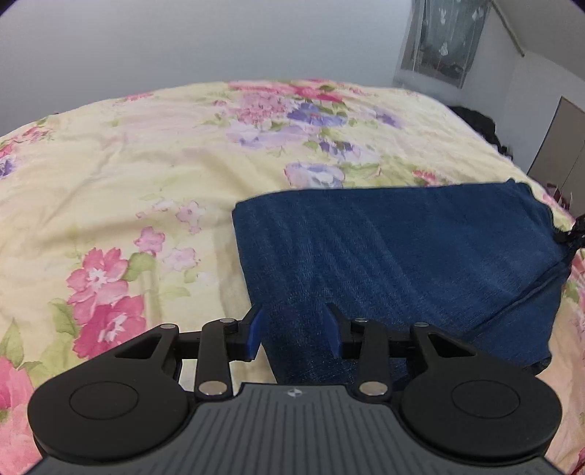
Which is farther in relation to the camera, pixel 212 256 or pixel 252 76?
pixel 252 76

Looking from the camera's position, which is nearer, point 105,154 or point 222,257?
point 222,257

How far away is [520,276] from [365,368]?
0.886 feet

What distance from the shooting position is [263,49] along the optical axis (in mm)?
1226

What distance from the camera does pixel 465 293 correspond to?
0.679 ft

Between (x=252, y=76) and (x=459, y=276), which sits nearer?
(x=459, y=276)

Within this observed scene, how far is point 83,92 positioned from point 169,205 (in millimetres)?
1529

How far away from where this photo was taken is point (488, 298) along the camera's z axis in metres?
0.20

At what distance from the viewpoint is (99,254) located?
0.21 metres

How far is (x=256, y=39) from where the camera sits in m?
1.17

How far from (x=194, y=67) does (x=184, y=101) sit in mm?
1029

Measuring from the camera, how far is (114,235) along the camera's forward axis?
8.86 inches

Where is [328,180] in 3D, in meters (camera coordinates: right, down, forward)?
(0.039, -0.073, 0.307)

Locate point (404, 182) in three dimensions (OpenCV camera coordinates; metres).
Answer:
(0.142, -0.079, 0.325)

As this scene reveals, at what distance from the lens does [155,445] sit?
0.04 metres

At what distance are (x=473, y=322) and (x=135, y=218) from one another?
1.070 feet

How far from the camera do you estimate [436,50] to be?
1425 mm

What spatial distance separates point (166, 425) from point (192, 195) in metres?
0.26

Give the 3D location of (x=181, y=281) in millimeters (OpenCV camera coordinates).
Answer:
(-93, 31, 210)

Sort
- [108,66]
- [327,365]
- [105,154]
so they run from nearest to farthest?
[327,365] < [105,154] < [108,66]

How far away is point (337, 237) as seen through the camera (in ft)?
0.81

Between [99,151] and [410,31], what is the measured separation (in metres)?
1.95

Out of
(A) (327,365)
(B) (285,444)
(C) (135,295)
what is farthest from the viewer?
(C) (135,295)
